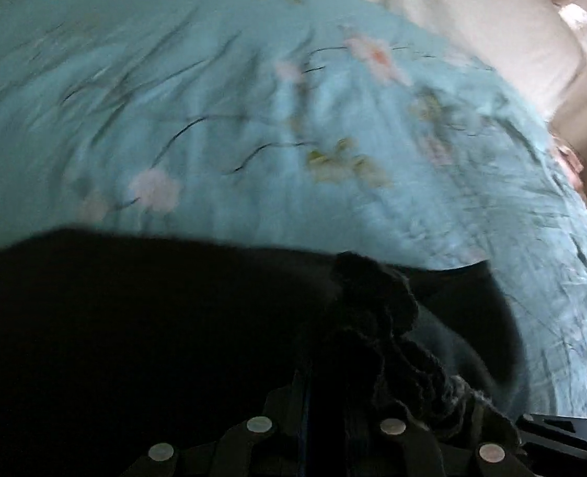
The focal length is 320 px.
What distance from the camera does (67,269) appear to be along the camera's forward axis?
12.8 centimetres

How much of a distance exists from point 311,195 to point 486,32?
62.6 centimetres

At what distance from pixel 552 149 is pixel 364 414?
2.969 feet

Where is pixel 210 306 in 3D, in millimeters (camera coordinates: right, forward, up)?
(-40, 148, -31)

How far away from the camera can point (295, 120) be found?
24.9cm

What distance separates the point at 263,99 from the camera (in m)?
0.247

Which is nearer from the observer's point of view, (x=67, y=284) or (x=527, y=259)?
(x=67, y=284)

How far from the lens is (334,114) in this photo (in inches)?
10.97

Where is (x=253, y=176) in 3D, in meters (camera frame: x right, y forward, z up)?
(-0.026, 0.204, 0.040)

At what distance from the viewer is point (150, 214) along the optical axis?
0.165 m

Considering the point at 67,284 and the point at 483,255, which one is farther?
the point at 483,255

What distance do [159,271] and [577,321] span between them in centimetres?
44.1

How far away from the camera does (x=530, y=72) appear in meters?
0.590

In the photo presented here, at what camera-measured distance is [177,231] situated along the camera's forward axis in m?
0.166

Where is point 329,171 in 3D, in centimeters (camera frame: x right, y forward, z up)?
(2.6, 23.6, 5.0)

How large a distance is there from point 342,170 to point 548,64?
0.847 metres

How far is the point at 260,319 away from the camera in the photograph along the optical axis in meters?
0.147

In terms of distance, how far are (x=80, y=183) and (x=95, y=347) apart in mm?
92

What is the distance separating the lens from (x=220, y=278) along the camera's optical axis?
0.155 meters

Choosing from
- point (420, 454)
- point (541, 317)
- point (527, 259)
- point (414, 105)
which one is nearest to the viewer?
point (420, 454)

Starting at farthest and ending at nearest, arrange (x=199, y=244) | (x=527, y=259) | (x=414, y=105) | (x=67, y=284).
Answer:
(x=414, y=105) > (x=527, y=259) > (x=199, y=244) > (x=67, y=284)

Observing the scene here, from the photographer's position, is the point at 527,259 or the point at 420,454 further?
the point at 527,259

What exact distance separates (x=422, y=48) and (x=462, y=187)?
311mm
